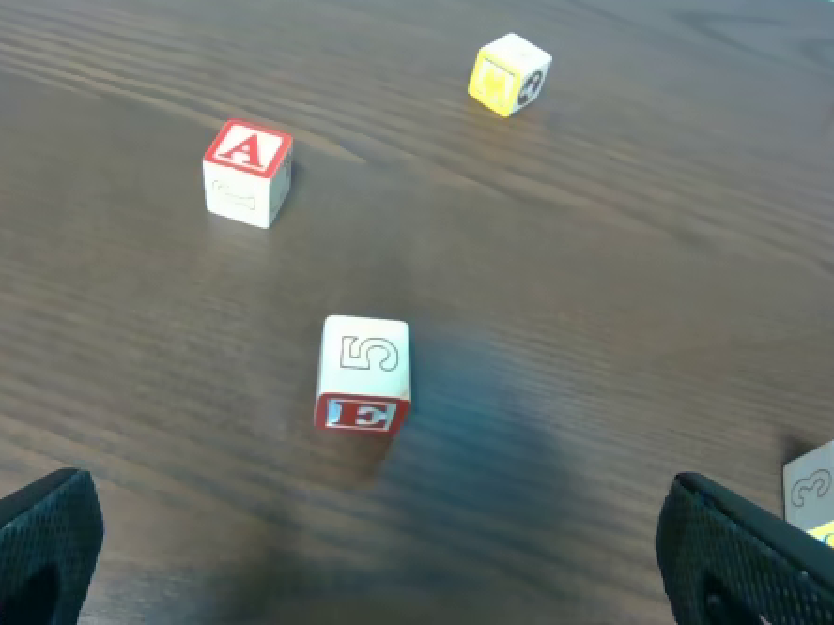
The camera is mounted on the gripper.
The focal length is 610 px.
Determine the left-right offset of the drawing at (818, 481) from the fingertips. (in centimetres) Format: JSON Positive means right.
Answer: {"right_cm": 15.9}
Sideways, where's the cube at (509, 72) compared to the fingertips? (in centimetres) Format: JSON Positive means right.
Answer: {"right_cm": 7.2}
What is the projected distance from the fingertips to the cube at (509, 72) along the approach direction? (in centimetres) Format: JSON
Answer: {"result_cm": 27.3}
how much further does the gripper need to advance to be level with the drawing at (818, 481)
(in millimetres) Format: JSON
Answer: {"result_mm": 93}
